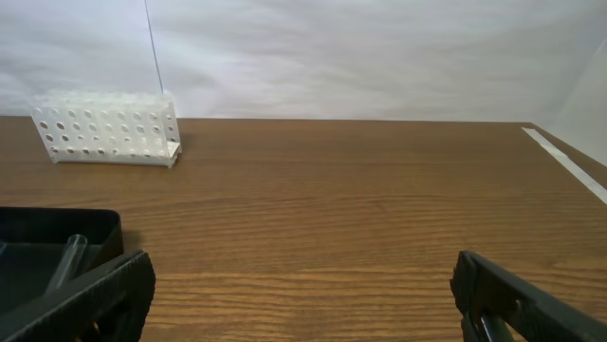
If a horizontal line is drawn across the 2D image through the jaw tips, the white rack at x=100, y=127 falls above it.
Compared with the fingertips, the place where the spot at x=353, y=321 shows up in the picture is lower.
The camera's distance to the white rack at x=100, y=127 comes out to 16.7 in.
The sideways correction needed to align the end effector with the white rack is 11.9 in left.
